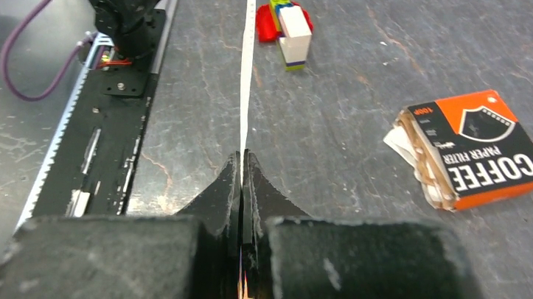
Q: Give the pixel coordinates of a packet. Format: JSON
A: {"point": [481, 144]}
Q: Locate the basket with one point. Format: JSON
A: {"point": null}
